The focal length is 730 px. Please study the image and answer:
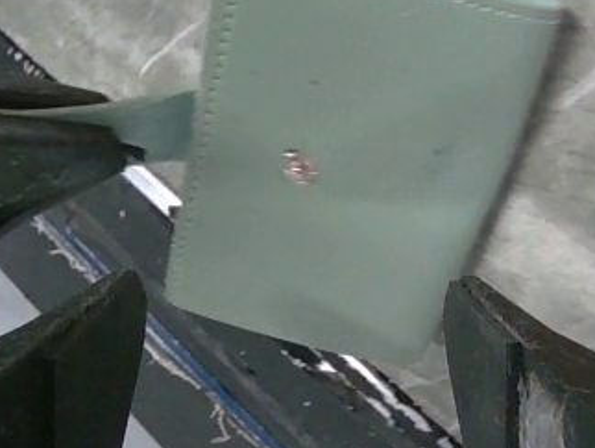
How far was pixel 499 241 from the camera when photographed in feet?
0.619

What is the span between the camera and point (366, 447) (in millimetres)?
244

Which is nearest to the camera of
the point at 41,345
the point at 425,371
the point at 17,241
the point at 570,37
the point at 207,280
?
the point at 41,345

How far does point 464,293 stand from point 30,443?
0.241 feet

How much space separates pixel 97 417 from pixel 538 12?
0.121 metres

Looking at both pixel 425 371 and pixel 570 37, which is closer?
pixel 570 37

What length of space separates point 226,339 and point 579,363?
19.6cm

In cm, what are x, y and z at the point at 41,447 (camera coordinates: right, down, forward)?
(-3.4, 2.9, 9.8)

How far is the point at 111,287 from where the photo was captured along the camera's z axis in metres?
0.138

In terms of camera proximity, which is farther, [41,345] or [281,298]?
[281,298]

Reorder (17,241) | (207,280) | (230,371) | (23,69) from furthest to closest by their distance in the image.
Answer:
(17,241) > (23,69) > (230,371) > (207,280)

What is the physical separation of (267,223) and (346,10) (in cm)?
5.8

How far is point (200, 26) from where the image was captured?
0.236m

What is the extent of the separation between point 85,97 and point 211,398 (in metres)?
0.153

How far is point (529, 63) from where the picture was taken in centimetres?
16.0

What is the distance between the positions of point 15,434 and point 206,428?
211 mm

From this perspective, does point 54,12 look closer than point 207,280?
No

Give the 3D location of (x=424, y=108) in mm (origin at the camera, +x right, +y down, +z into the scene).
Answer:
(29, -26, 165)

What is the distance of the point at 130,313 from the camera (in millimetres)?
143

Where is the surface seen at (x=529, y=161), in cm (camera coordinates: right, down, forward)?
(5.7, -1.5, 17.7)

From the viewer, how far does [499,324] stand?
0.109 m

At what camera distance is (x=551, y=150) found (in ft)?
0.565

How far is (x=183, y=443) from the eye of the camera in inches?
12.13
